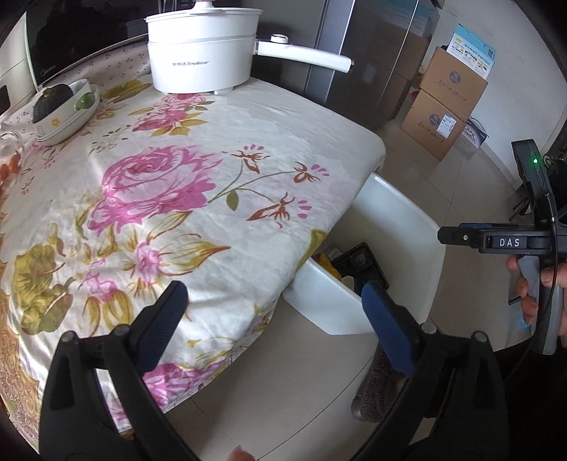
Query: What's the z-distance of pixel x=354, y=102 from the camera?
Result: 57.5 centimetres
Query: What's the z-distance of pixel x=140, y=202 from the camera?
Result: 20.3 centimetres
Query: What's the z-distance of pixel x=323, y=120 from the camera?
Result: 34.1 centimetres
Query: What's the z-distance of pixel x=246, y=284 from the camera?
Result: 17.2 centimetres
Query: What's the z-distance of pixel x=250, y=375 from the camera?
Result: 37.5 centimetres
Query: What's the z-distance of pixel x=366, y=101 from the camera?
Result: 62.6 centimetres
